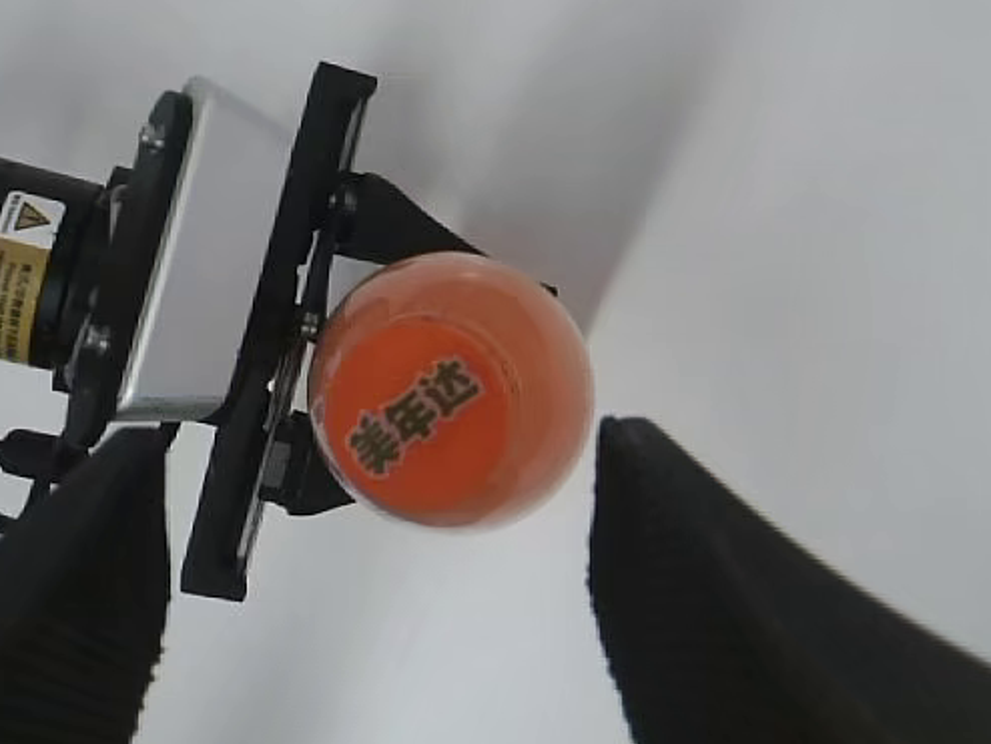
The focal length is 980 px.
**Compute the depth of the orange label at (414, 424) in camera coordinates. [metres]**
0.149 metres

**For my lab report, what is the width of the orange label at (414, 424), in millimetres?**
30 millimetres

